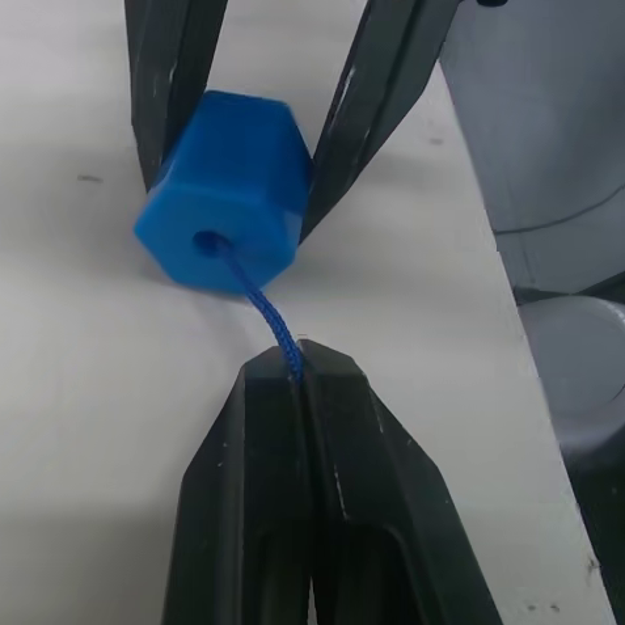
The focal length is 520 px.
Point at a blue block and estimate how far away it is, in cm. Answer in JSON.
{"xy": [232, 182], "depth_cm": 9.1}
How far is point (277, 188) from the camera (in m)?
0.09
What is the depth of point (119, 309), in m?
0.11
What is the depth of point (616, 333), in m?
0.26
